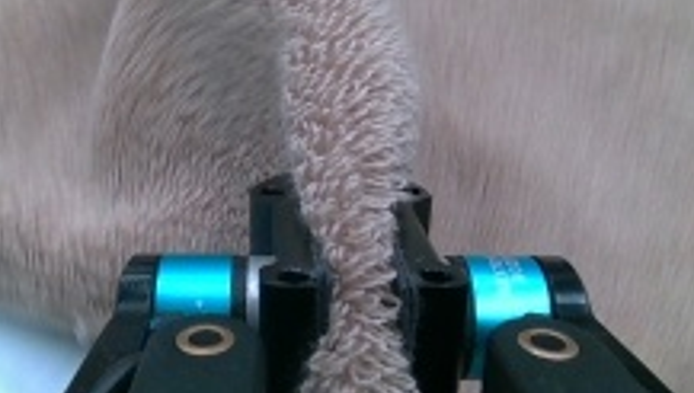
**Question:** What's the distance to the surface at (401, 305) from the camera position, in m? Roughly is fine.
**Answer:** approx. 0.08m

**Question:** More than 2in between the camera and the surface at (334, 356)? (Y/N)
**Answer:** Y

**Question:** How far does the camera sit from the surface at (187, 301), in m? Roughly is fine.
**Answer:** approx. 0.08m

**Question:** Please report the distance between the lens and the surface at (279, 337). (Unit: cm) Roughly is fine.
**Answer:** approx. 8cm

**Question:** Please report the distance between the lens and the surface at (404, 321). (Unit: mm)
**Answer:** approx. 84mm

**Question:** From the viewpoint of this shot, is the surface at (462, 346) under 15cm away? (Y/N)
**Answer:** Y

